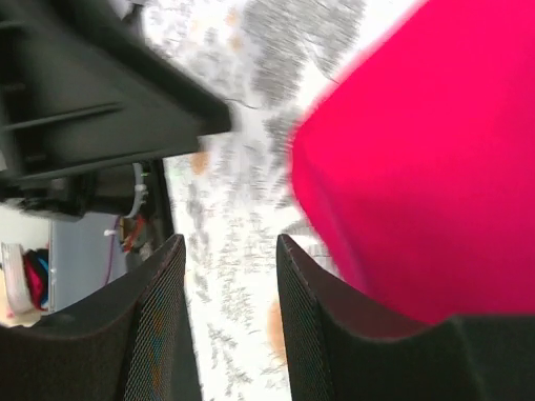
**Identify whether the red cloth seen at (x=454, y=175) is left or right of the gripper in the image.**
right

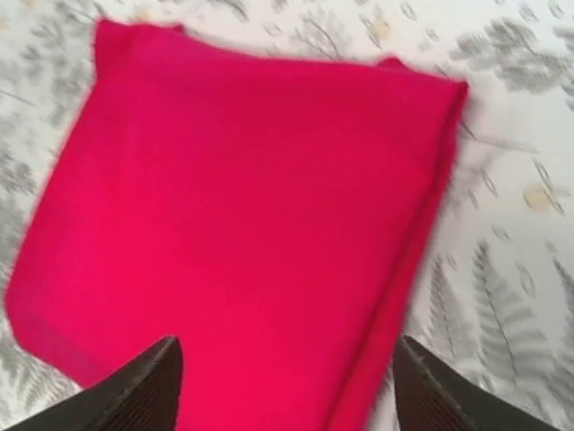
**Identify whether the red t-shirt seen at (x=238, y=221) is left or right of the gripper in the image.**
left

